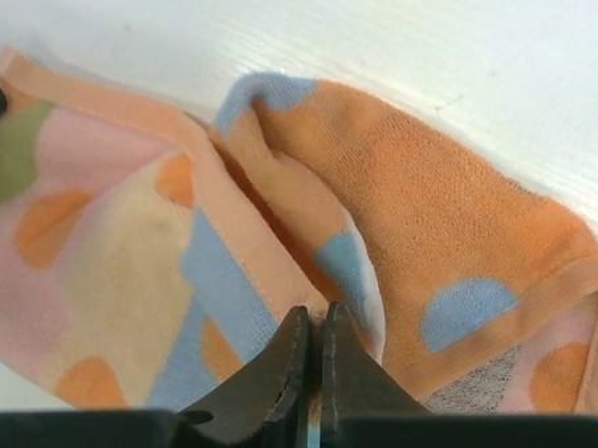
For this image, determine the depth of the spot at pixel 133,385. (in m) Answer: 0.231
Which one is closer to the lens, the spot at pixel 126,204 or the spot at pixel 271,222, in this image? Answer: spot at pixel 271,222
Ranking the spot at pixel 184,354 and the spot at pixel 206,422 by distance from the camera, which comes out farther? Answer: spot at pixel 184,354
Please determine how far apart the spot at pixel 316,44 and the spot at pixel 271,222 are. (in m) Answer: 0.077
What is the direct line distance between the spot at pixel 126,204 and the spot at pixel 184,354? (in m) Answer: 0.070
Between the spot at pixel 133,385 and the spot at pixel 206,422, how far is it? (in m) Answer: 0.176
